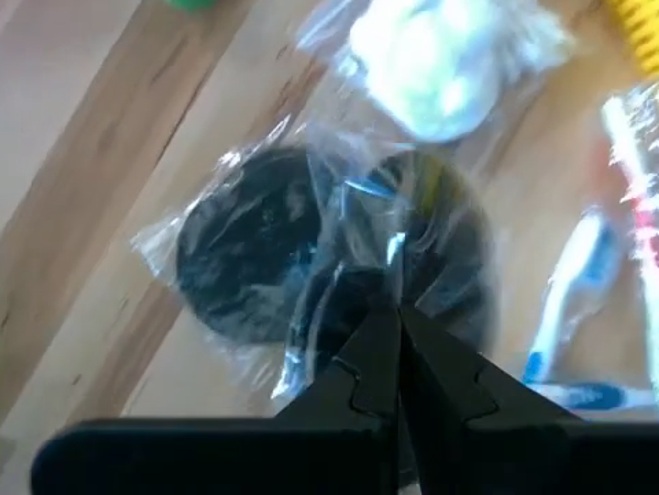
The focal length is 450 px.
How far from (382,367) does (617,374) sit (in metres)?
0.193

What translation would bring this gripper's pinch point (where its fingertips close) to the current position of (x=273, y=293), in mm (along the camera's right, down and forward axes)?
(-40, 1, 92)

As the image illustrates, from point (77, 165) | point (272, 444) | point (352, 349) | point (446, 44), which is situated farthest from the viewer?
point (77, 165)

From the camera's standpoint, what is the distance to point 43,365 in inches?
8.25

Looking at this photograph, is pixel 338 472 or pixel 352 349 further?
pixel 352 349

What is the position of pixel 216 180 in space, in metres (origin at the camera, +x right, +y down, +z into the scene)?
(-0.052, -0.031, 0.208)

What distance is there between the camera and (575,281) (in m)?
0.207

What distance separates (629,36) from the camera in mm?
204

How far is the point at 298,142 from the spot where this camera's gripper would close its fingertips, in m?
0.124

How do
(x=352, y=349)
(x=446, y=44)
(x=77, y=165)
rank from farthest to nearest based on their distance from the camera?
1. (x=77, y=165)
2. (x=446, y=44)
3. (x=352, y=349)

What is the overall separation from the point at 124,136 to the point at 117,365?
105mm

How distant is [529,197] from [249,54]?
14.9cm

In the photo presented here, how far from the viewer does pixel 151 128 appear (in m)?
0.208

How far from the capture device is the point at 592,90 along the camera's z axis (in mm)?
211

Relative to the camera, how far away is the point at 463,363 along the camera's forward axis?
7.2cm

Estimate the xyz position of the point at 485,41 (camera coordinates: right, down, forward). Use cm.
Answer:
(6.7, -8.9, 18.8)

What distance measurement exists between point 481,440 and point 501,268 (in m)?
0.175

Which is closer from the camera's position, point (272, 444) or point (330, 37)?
point (272, 444)

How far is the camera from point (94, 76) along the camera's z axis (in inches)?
8.12

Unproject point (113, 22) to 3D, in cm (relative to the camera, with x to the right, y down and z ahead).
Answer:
(-9.7, -10.1, 20.5)

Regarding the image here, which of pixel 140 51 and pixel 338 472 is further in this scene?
pixel 140 51

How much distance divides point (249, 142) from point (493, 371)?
16.8 cm

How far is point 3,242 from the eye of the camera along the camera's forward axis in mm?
208

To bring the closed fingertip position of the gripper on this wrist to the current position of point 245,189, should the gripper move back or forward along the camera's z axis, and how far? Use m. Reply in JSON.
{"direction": "forward", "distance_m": 0.093}

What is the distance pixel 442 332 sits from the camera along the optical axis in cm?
8.6

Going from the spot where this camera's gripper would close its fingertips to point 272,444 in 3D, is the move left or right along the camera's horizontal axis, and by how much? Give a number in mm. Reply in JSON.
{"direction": "left", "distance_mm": 20}

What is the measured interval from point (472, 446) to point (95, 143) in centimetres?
21.0
